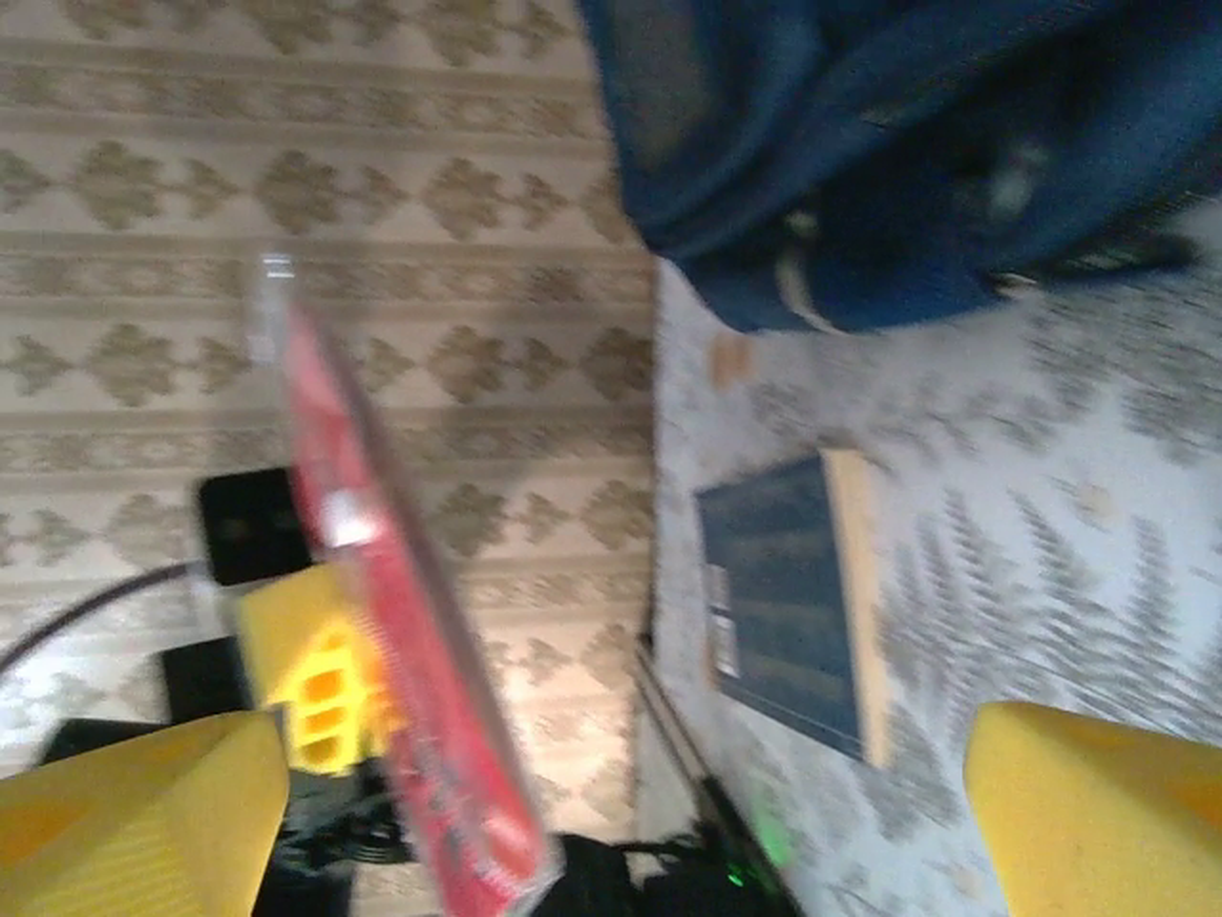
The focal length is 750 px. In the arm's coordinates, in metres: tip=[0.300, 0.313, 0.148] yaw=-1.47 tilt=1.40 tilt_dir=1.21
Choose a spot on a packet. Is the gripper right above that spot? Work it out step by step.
Packet: at (400, 671)
Where the gripper would land: right of the image
Error right in the image ≈ -0.065 m
Error up in the image ≈ -0.005 m
Image right, in the arm's axes = (cos(yaw), sin(yaw)) = (cos(-1.47), sin(-1.47)) = (0.101, -0.995)
Image up, in the arm's axes = (-sin(yaw), cos(yaw)) = (0.995, 0.101)
Move = error right × image right + error up × image up = -0.065 × (0.101, -0.995) + (-0.005) × (0.995, 0.101) = (-0.012, 0.064) m
Target = tip + move = (0.300, 0.313) + (-0.012, 0.064) = (0.288, 0.377) m
Distance to move = √((-0.012)² + 0.064²) = 0.065 m
Lined up (within 0.02 m)? 0.065 ≥ 0.02, so no
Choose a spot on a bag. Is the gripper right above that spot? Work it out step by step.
Bag: at (917, 134)
Where the gripper would land: right of the image
Error right in the image ≈ -0.085 m
Error up in the image ≈ 0.123 m
Image right, in the arm's axes = (cos(yaw), sin(yaw)) = (cos(-1.47), sin(-1.47)) = (0.101, -0.995)
Image up, in the arm's axes = (-sin(yaw), cos(yaw)) = (0.995, 0.101)
Move = error right × image right + error up × image up = -0.085 × (0.101, -0.995) + 0.123 × (0.995, 0.101) = (0.114, 0.097) m
Target = tip + move = (0.300, 0.313) + (0.114, 0.097) = (0.414, 0.410) m
Distance to move = √(0.114² + 0.097²) = 0.150 m
Lined up (within 0.02 m)? 0.150 ≥ 0.02, so no
